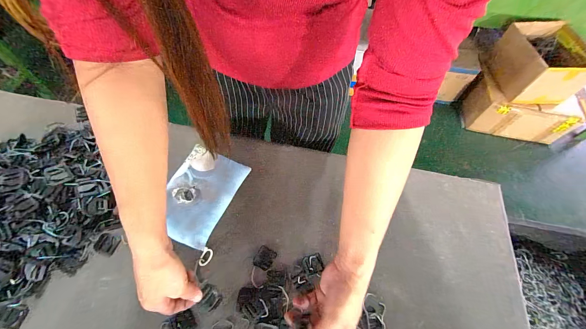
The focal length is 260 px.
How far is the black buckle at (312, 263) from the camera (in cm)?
41.9
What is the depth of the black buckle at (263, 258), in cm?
42.4
